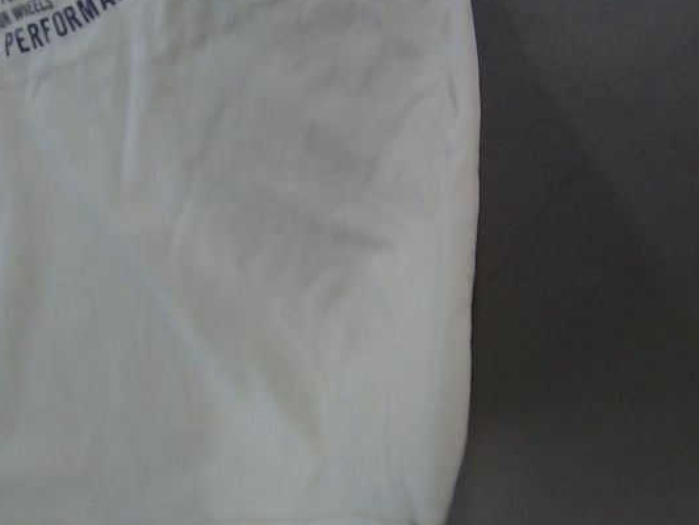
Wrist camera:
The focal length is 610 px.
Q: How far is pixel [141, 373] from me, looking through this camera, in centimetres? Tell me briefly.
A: From where the picture was taken, pixel [141, 373] is about 25.9cm away.
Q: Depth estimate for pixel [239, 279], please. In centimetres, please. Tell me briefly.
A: The camera sees pixel [239, 279] at a depth of 24.2cm.
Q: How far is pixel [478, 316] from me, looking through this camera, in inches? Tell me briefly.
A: The range from the camera to pixel [478, 316] is 8.5in.
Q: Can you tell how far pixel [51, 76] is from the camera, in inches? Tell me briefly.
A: The range from the camera to pixel [51, 76] is 10.4in.
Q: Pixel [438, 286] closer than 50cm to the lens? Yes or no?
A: Yes.
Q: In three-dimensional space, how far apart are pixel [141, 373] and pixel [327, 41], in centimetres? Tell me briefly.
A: The estimated distance from pixel [327, 41] to pixel [141, 373] is 15.5cm.
